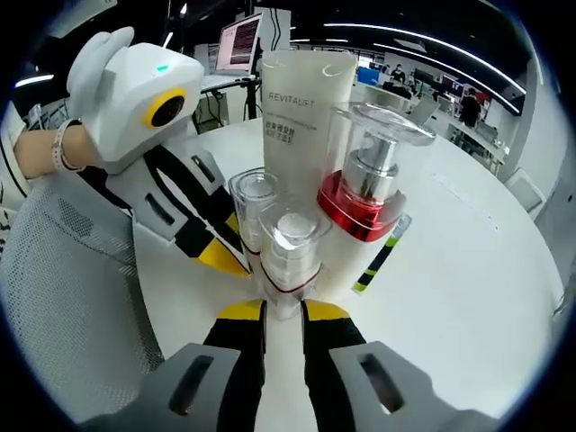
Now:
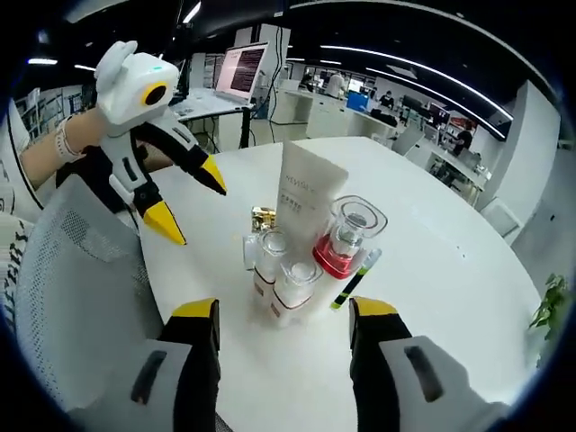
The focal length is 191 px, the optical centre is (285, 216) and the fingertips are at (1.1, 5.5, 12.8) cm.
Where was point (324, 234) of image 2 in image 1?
[333, 170]
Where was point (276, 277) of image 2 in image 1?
[262, 242]
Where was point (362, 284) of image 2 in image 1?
[391, 258]
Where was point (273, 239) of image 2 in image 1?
[251, 181]
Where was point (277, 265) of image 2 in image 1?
[260, 223]
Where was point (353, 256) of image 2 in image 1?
[384, 200]
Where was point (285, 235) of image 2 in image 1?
[274, 177]
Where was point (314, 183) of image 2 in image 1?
[309, 91]
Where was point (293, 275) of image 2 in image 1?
[282, 233]
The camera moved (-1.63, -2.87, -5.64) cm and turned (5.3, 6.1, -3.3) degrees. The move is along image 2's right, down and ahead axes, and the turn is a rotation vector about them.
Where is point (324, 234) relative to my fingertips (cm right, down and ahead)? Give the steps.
Match in image 1: (333, 170)
Lens distortion: small
With the camera's turn undone = (333, 170) rotated by (-5.3, -6.1, 3.3) degrees = (313, 191)
Disparity in y = 191 − 234 = -43 px
Pixels from centre = 191 − 216 = -25 px
Depth = (focal length × move down − pixels from centre × move ahead) / disparity = (191 × (-2.87) − (-25) × (-5.64)) / (-43) = (-548.17 − 141) / (-43) = -689.17 / (-43) = 16.0 cm
Right of the camera = (x − centre x) × depth / focal length = (324 − 285) × 16.0 / 191 = 3.3 cm
Down from the camera = (y − centre y) × depth / focal length = (234 − 216) × 16.0 / 191 = 1.5 cm
Offset = (right, down, depth) − fingertips = (3.3, 1.5, 16.0) − (1.1, 5.5, 12.8) = (2.2, -4.0, 3.2) cm
Between the fingers? no
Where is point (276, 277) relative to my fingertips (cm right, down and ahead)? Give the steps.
Match in image 1: (262, 242)
Lens distortion: small
With the camera's turn undone = (262, 242) rotated by (-5.3, -6.1, 3.3) degrees = (238, 259)
Disparity in x = 238 − 276 = -38 px
Pixels from centre = 238 − 285 = -47 px
Depth = (focal length × move right − pixels from centre × move ahead) / disparity = (191 × (-1.63) − (-47) × (-5.64)) / (-38) = (-311.33 − 265.08) / (-38) = -576.41 / (-38) = 15.2 cm
Right of the camera ≈ -0.7 cm
Down from the camera ≈ 5.1 cm
Offset = (right, down, depth) − fingertips = (-0.7, 5.1, 15.2) − (1.1, 5.5, 12.8) = (-1.8, -0.4, 2.4) cm
Between the fingers? no
